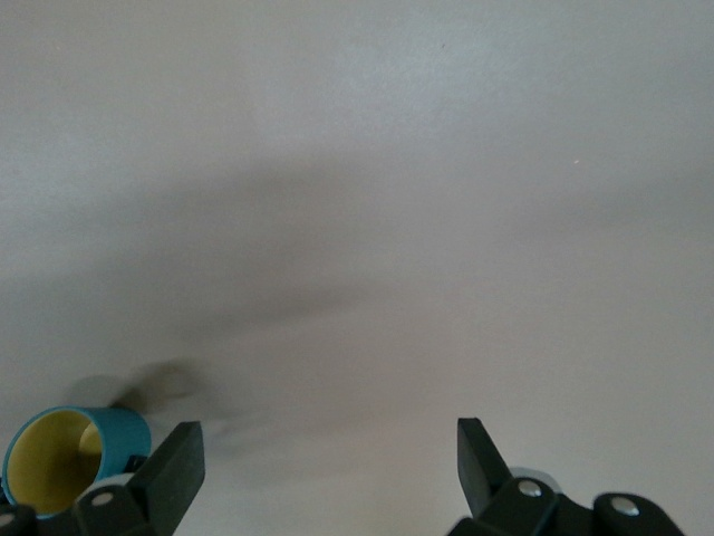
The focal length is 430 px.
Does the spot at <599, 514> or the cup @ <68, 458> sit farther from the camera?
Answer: the cup @ <68, 458>
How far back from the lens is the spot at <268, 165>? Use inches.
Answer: 14.8 inches
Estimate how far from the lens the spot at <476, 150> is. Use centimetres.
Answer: 37.6 centimetres
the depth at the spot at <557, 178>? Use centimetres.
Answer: 38.5 centimetres
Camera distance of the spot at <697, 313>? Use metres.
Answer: 0.429 metres
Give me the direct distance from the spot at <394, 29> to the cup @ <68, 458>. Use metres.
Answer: 0.498 metres
